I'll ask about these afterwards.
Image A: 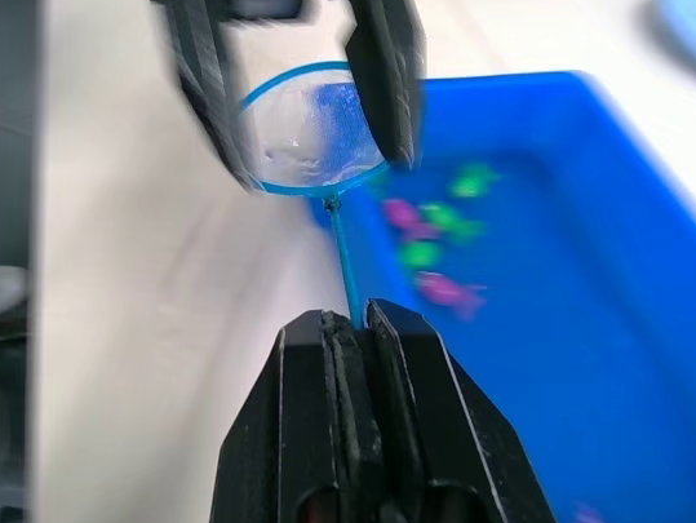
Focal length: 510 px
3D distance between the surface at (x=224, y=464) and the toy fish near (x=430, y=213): 11.2 in.
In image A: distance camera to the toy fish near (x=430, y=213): 13.0 in.
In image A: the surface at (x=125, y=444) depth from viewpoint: 9.8 in.
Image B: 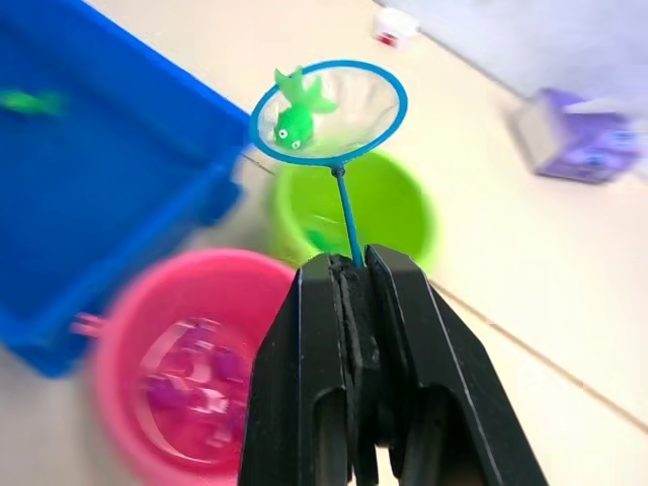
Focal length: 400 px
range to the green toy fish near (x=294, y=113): 7.7 in.
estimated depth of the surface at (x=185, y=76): 11.1 in.
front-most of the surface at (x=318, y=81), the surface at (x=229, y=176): The surface at (x=318, y=81).
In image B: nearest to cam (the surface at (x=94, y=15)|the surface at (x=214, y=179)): The surface at (x=214, y=179).
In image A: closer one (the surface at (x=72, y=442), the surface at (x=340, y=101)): The surface at (x=340, y=101).
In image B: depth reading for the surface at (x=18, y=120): 11.4 in.
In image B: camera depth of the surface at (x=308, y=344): 2.4 in.
